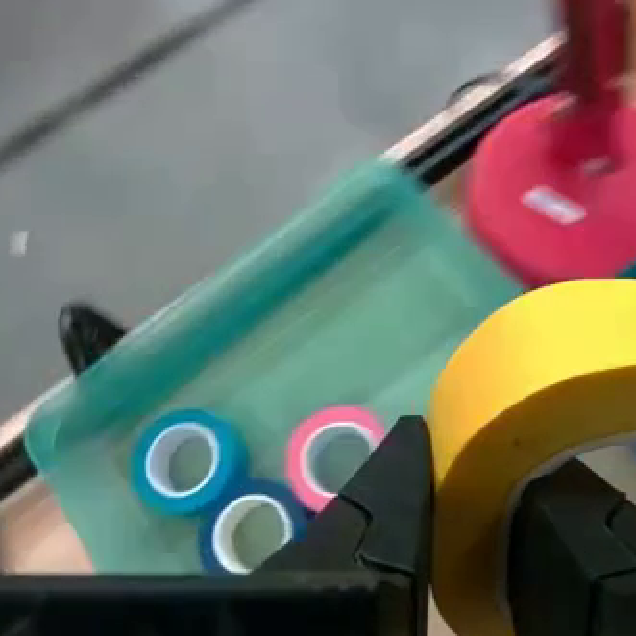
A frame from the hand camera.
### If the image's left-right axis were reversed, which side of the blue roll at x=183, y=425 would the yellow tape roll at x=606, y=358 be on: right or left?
Left

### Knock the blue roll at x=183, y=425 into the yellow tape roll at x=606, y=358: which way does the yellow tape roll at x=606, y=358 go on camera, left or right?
Right

